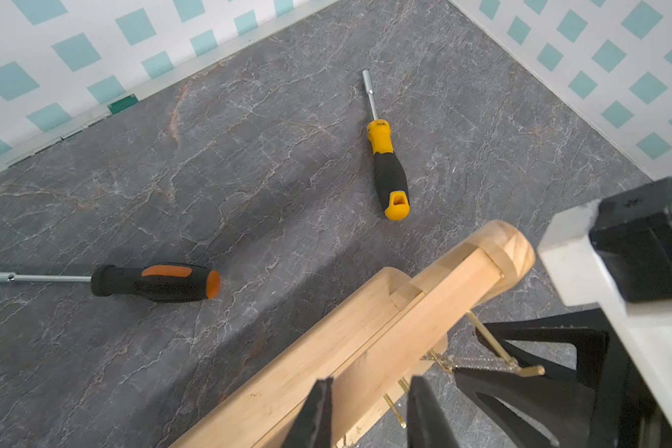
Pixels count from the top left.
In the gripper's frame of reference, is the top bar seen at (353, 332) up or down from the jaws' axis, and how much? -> 0.134 meters down
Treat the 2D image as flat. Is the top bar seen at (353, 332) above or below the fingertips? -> above
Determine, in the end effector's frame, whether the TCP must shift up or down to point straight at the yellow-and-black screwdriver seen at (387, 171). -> down
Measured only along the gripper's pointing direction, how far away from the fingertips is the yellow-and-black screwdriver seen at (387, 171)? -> 0.260 meters
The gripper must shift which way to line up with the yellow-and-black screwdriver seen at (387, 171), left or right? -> right
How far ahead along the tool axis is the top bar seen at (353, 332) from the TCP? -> 0.157 meters
